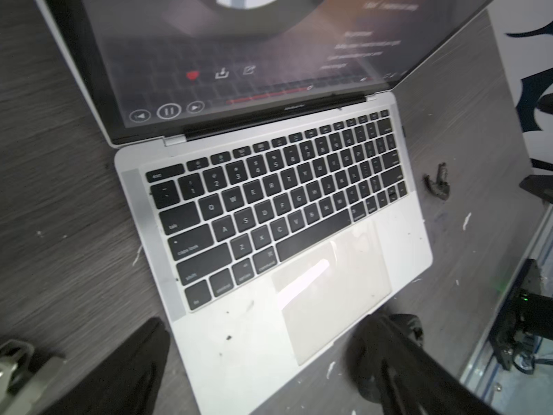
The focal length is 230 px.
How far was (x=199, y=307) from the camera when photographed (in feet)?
0.575

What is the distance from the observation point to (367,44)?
0.175 meters

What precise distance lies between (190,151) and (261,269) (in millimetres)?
108

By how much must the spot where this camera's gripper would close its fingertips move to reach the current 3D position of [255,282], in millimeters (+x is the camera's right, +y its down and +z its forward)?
(-13, 12, 102)

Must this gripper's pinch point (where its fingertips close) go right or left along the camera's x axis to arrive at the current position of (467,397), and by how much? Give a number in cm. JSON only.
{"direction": "right", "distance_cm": 5.4}

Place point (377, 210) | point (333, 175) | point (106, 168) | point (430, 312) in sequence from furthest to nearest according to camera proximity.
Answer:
point (430, 312)
point (377, 210)
point (333, 175)
point (106, 168)

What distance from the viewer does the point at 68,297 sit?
0.459 ft

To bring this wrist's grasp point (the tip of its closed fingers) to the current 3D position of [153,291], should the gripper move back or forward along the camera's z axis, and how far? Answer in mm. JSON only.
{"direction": "forward", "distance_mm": 66}

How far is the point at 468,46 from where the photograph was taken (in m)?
0.399

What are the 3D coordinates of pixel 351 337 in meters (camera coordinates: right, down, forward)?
(0.079, 0.129, 0.258)

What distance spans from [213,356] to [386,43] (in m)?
0.267

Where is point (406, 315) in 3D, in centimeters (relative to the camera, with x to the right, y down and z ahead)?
(14.5, 11.2, 27.3)

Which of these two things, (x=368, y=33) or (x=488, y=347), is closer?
(x=368, y=33)

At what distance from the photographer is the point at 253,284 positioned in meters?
0.198

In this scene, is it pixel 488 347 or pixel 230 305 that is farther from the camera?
pixel 488 347

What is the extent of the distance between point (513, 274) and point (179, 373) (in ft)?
1.876

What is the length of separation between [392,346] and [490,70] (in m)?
0.570

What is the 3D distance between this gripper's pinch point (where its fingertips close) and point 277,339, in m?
0.127

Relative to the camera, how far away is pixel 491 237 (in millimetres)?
417

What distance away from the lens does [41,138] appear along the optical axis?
0.133 m

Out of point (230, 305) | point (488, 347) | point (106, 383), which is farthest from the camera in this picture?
point (488, 347)

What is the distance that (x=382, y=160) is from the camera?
282mm

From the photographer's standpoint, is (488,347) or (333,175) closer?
(333,175)

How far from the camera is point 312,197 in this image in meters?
0.230

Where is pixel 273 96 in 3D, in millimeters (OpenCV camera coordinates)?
(-3, -81, 178)

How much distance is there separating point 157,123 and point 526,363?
1.998 ft

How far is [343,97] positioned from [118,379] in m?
0.260
